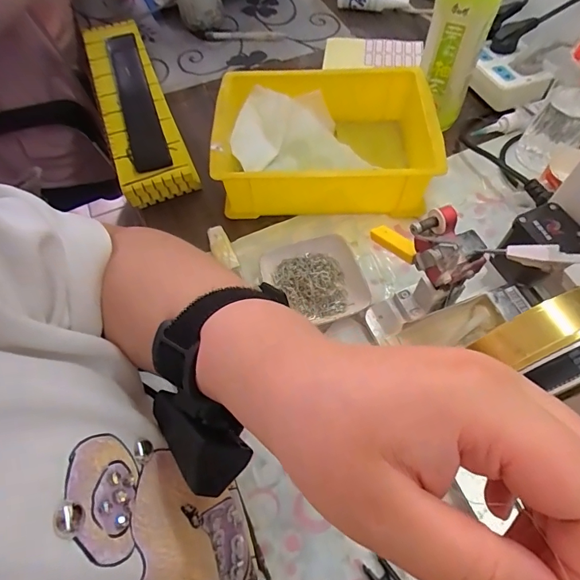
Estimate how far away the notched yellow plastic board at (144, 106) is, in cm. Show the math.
Endpoints: (106, 24), (166, 200)
Physical span ≈ 24.8 cm
Span in the image = √((166 − 106)² + (200 − 24)²) = 186 px
Focal length ≈ 410 px
Distance from the camera = focal length × physical span ÷ span in the image = 410 × 24.8 ÷ 186 = 54.7 cm
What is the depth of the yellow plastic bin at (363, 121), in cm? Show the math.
Endpoints: (209, 151), (445, 148)
Physical span ≈ 28.6 cm
Span in the image = √((445 − 209)² + (151 − 148)²) = 236 px
Distance from the camera = focal length × physical span ÷ span in the image = 410 × 28.6 ÷ 236 = 49.7 cm
